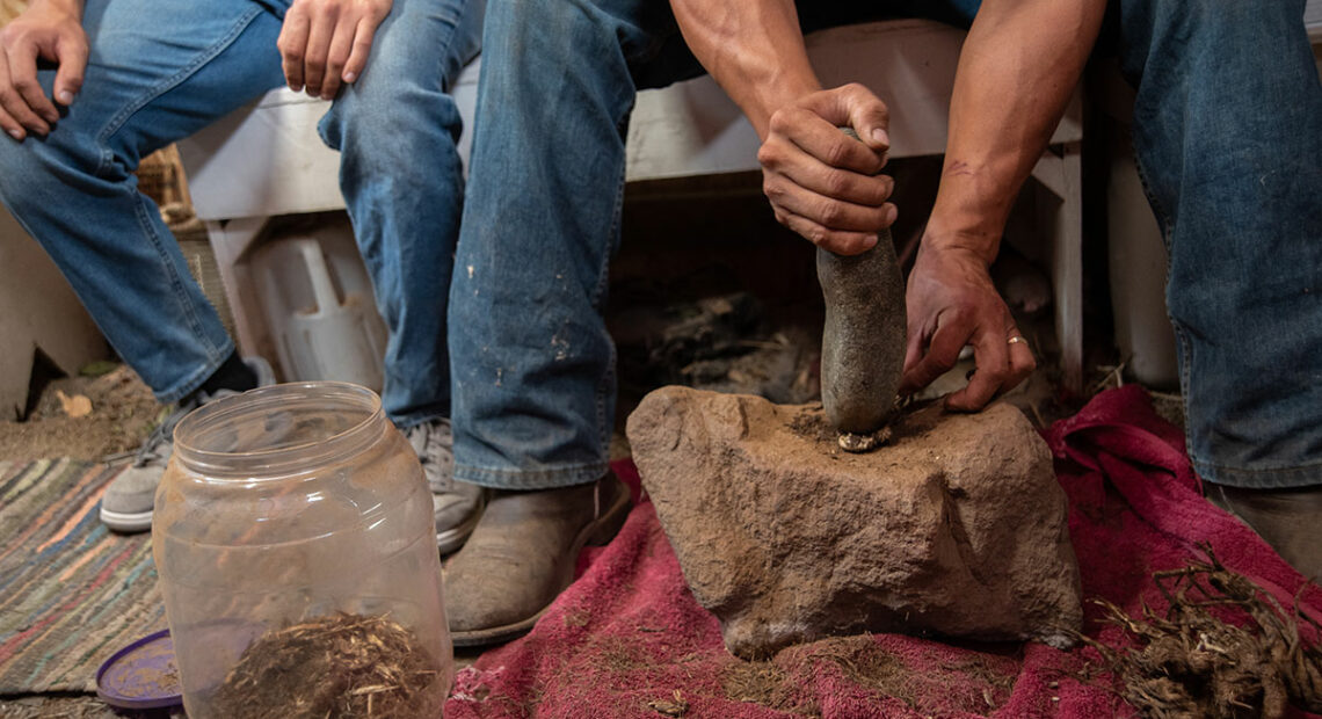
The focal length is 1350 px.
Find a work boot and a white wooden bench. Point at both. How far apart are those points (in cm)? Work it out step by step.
Work boot: at (527, 557), depth ≈ 103.6 cm
White wooden bench: at (662, 145), depth ≈ 125.8 cm
Gap in the image plane ≈ 36.6 cm
Depth gap = 125.8 - 103.6 = 22.2 cm
Distance = √(gap in the image plane² + depth gap²) = √(36.6² + 22.2²) = 42.8 cm
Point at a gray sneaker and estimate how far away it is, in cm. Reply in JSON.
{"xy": [153, 462], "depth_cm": 127.0}
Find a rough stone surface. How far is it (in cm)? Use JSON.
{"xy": [858, 522], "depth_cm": 87.7}
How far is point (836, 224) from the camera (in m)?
0.837
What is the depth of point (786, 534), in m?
0.900
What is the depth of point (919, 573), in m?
0.877
